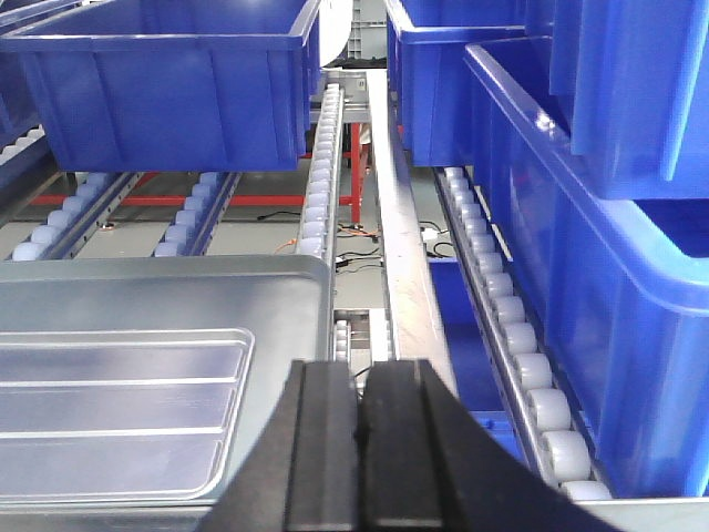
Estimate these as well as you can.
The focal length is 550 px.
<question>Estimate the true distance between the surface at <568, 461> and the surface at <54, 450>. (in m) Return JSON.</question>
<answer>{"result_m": 0.303}</answer>
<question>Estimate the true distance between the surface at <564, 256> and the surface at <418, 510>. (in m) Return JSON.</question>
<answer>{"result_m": 0.327}</answer>
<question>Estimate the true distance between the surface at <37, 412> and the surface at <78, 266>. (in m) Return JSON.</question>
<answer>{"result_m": 0.159}</answer>
